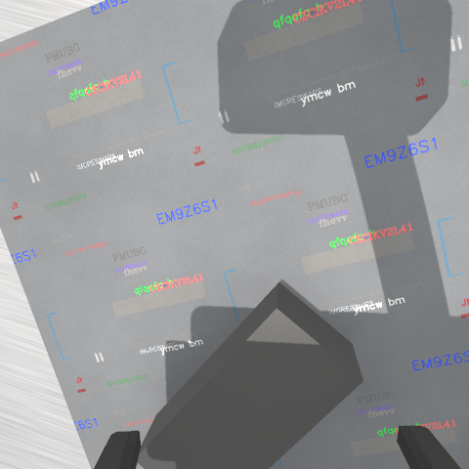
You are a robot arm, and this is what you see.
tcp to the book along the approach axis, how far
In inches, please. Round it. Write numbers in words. two inches
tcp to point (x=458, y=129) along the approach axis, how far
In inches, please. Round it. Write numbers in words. two inches
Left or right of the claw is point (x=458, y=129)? right
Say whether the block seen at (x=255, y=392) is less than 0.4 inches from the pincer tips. nope
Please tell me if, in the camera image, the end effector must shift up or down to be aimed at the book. up
